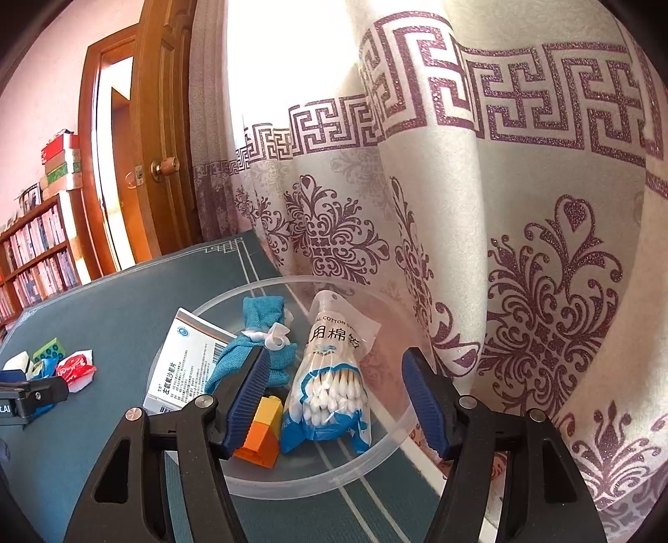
closer to viewer the surface at [307, 103] vs the surface at [548, 370]: the surface at [548, 370]
the surface at [390, 102] observed depth: 7.8 centimeters
the surface at [208, 244] depth beyond the surface at [367, 188]: 31.1 centimeters
